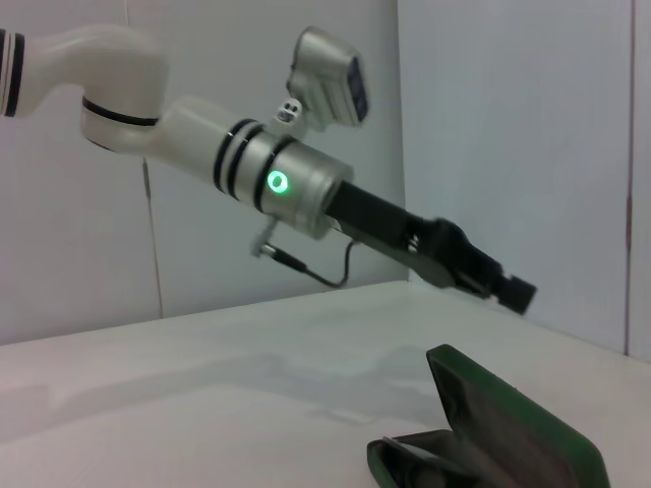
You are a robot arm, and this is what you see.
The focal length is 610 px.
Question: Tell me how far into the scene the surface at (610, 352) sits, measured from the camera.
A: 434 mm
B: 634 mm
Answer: B

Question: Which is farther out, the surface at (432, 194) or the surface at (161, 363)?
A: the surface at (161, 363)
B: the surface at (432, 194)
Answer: B

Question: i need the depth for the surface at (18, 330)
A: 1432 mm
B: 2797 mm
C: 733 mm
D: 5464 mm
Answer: C

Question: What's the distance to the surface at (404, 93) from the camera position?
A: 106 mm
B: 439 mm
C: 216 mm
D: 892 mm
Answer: D

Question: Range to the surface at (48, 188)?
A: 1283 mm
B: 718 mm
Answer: B

